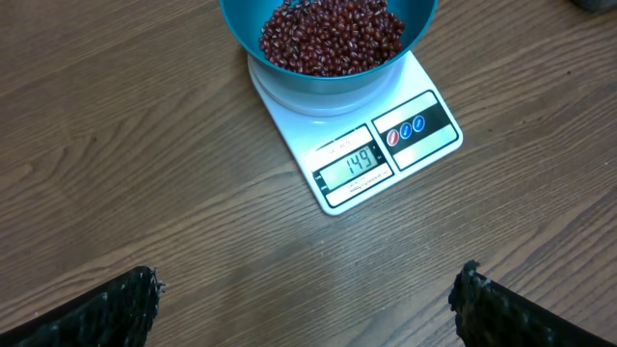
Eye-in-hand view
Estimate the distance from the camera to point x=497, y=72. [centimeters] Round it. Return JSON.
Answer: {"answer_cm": 33}
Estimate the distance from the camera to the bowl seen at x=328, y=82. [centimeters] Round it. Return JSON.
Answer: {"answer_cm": 22}
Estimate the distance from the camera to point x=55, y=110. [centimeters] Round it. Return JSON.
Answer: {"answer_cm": 33}
